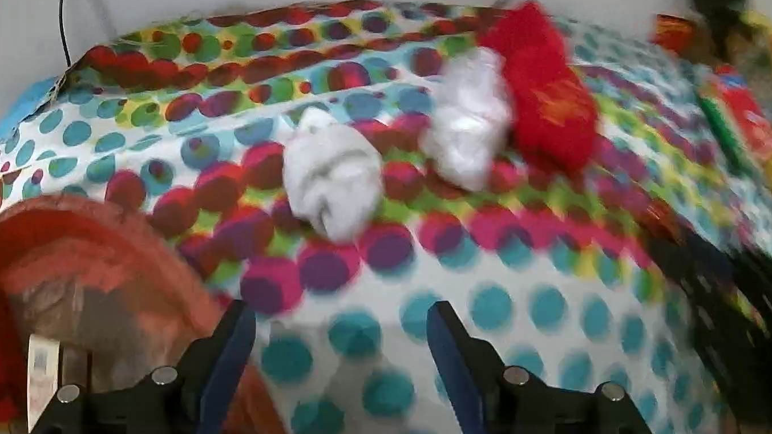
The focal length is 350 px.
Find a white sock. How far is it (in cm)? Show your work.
Location: (331, 177)
Endpoints: (284, 151), (378, 205)
Apparent span = √((378 − 284)² + (205 − 151)²) = 108 px
True span ≈ 5.2 cm
Distance from the camera = focal length × true span ÷ apparent span = 350 × 5.2 ÷ 108 = 16.9 cm
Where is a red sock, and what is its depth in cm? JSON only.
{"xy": [545, 91], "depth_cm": 16.6}
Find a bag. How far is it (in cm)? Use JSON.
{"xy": [468, 126], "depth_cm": 16.7}
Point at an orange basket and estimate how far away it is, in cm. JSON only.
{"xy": [79, 241], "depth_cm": 17.8}
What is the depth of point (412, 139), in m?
0.205
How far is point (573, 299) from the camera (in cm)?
15.6
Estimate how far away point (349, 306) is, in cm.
16.3
